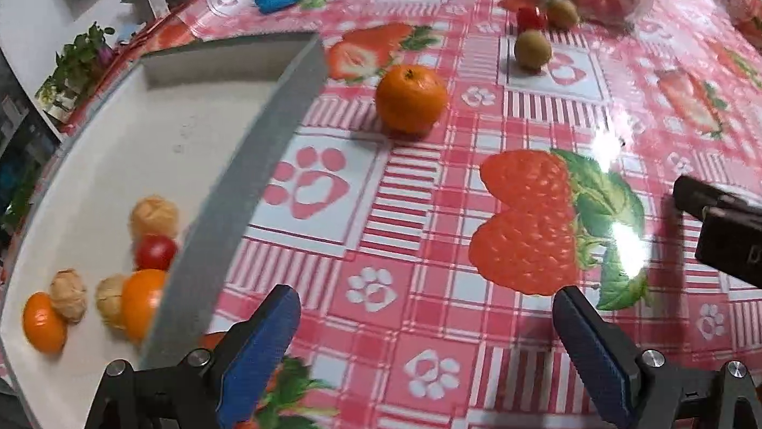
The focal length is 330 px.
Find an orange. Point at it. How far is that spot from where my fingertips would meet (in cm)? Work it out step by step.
Where the fingertips would meet: pixel (424, 282), depth ≈ 13.1 cm
Orange: pixel (411, 95), depth ≈ 15.4 cm
Forward = object depth - fingertip depth = 15.4 - 13.1 = 2.3 cm
Right of the fingertips ≈ -0.6 cm
Down from the fingertips ≈ -8.2 cm
Total distance = √(forward² + right² + down²) = √(2.3² + (-0.6)² + (-8.2)²) = 8.5 cm
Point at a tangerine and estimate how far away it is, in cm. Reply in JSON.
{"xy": [148, 292], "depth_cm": 9.3}
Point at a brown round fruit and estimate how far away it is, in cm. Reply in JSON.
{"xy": [531, 46], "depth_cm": 19.0}
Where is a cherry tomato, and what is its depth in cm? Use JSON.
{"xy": [153, 253], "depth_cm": 11.2}
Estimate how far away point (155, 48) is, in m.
0.232
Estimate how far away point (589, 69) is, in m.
0.207
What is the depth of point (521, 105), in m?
0.185
